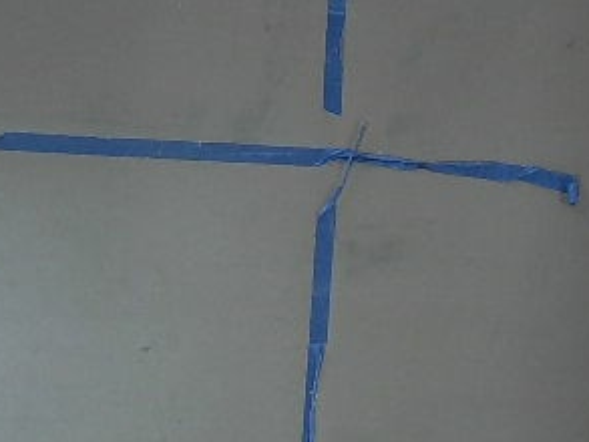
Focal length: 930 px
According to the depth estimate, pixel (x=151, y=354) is fifty centimetres from the camera.
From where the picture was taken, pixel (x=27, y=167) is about forty-nine centimetres away.
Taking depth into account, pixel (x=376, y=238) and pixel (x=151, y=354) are fourteen centimetres apart.
